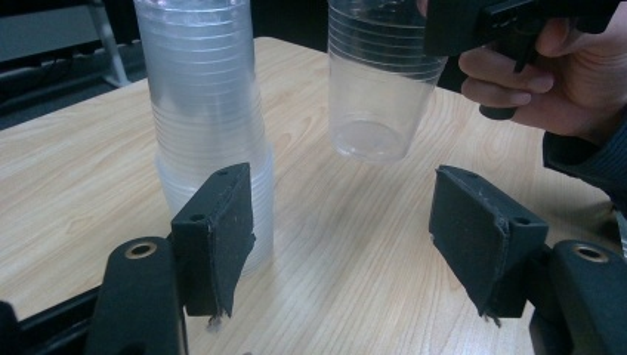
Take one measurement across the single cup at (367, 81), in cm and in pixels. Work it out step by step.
Real size: about 5.3 cm
Edges: (329, 81), (436, 81)
Size in the image = 436 - 329 = 107 px
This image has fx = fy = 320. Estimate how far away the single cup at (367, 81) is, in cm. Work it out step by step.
Depth = focal length * real size / size in the image = 320 * 5.3 / 107 = 15.9 cm
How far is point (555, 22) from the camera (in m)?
0.144
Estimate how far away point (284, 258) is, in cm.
25.4
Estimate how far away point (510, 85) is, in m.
0.196
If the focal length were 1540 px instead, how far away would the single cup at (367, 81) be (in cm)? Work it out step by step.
Depth = focal length * real size / size in the image = 1540 * 5.3 / 107 = 76.3 cm
